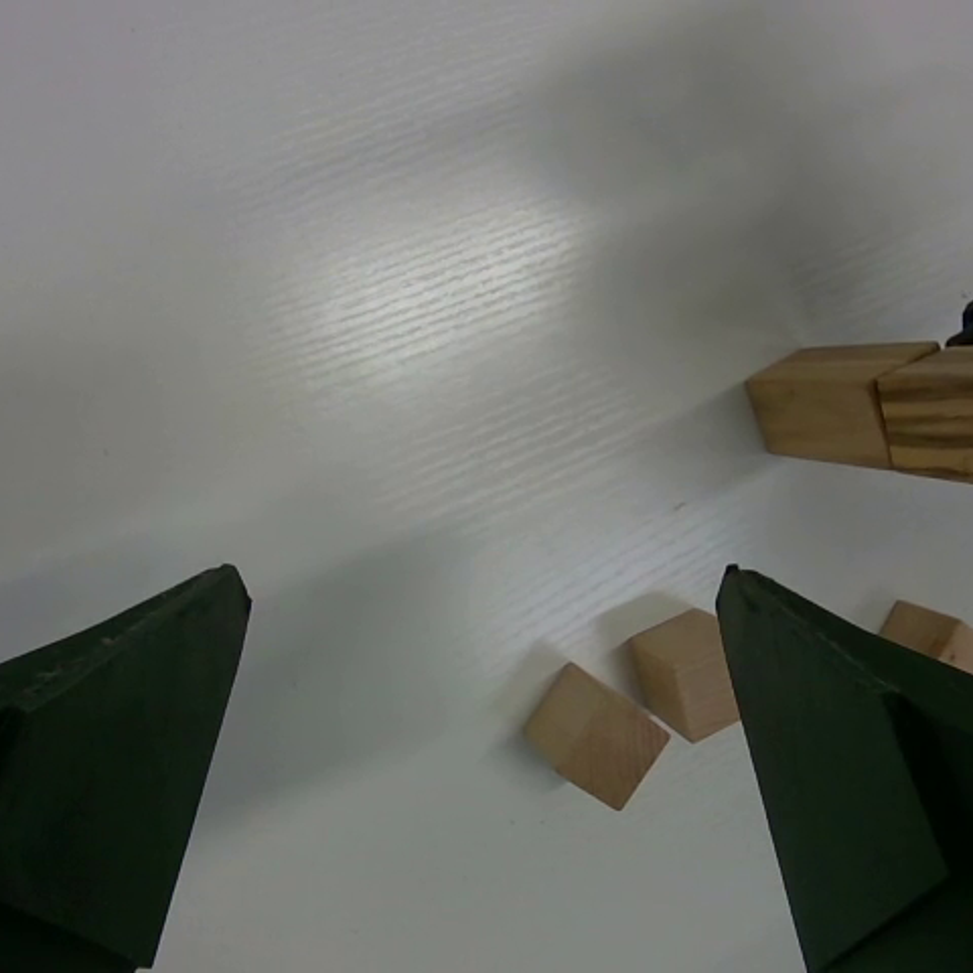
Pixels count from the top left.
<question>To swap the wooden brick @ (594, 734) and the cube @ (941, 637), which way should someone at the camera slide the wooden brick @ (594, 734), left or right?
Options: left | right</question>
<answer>right</answer>
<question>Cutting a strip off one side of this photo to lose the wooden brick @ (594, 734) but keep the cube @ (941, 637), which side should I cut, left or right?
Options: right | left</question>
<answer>left</answer>
